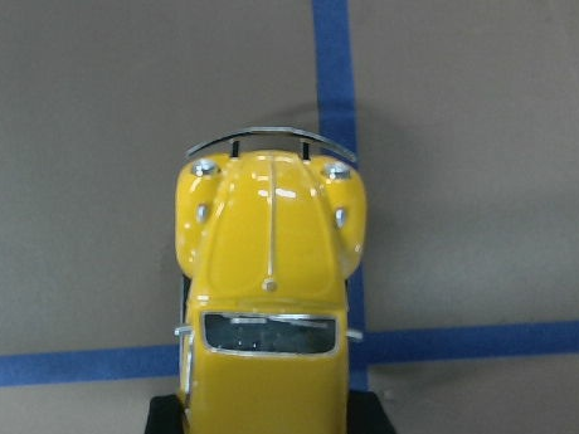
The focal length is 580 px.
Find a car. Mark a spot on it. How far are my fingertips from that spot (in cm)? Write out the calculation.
Where the fingertips would meet: pixel (261, 432), depth ≈ 16.0 cm
Car: pixel (271, 298), depth ≈ 13.2 cm
Forward = object depth - fingertip depth = 13.2 - 16.0 = -2.8 cm
Right of the fingertips ≈ 0.0 cm
Down from the fingertips ≈ -4.0 cm
Total distance = sqrt(forward^2 + right^2 + down^2) = sqrt((-2.8)^2 + 0.0^2 + (-4.0)^2) = 4.9 cm
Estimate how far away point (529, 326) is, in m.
0.175
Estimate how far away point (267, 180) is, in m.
0.138
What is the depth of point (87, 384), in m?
0.181
